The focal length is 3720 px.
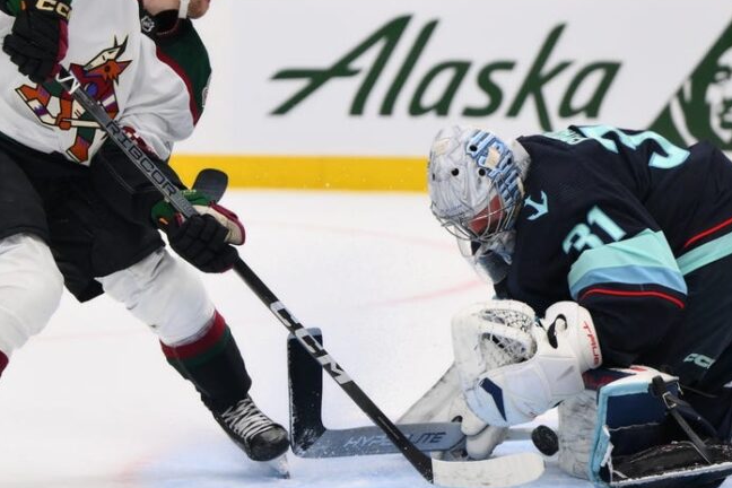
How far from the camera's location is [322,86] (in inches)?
595

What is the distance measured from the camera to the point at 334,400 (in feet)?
23.2

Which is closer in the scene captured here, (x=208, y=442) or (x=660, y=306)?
(x=660, y=306)

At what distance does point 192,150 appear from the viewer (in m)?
15.3

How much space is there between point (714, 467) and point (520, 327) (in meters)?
0.37

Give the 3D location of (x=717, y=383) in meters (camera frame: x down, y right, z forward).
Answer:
(0.23, 0.59, 6.24)

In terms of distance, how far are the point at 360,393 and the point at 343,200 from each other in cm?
812

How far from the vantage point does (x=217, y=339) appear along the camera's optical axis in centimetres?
637

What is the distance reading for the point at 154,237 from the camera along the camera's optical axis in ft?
20.4

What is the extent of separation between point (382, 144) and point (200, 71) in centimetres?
858

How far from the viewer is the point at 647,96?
1471 cm

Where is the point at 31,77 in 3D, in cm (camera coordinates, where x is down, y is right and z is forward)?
(-26, -52, 578)

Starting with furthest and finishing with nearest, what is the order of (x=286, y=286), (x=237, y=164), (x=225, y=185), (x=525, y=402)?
(x=237, y=164)
(x=286, y=286)
(x=225, y=185)
(x=525, y=402)

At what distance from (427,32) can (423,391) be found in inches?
296

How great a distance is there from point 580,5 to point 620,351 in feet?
30.6

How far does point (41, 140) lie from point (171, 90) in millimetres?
372

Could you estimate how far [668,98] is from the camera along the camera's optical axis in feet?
48.1

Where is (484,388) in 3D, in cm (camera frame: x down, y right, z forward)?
(21, 17, 550)

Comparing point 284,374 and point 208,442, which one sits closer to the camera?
point 208,442

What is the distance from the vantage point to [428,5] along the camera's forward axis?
14992mm

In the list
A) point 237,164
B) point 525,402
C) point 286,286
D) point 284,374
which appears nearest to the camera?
point 525,402

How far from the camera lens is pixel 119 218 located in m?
6.20
